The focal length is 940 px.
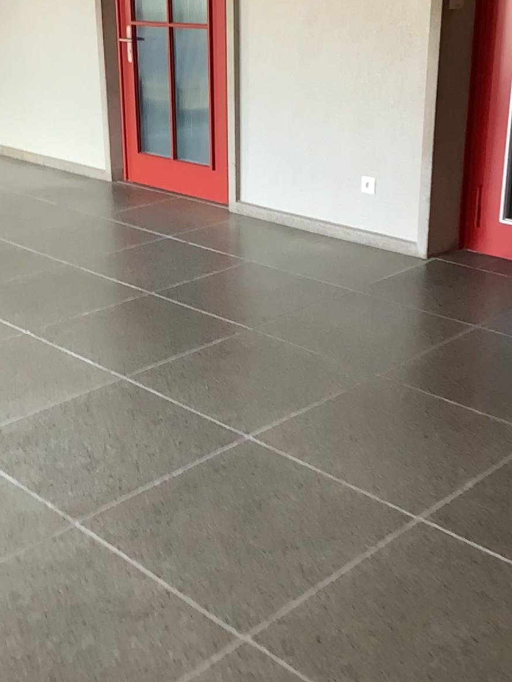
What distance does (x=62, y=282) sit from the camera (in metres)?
4.54

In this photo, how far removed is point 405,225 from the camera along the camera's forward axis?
497 centimetres

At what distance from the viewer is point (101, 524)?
264 cm

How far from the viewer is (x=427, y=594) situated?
2363 millimetres

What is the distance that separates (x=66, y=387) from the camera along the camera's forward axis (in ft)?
11.4

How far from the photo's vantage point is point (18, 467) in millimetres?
2933

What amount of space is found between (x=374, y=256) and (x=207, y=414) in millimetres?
1937

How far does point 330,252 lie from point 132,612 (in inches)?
116

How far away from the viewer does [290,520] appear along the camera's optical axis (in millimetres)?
2670

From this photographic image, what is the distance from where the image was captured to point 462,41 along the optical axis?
4.53 meters

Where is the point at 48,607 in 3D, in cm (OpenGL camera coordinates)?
(-50, -65, -231)

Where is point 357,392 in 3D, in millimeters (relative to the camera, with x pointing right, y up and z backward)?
(365, -186, -3439)

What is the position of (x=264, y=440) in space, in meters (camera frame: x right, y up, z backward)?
(0.03, -0.33, -3.10)

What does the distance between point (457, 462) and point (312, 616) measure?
88 cm

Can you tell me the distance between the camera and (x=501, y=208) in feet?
15.9
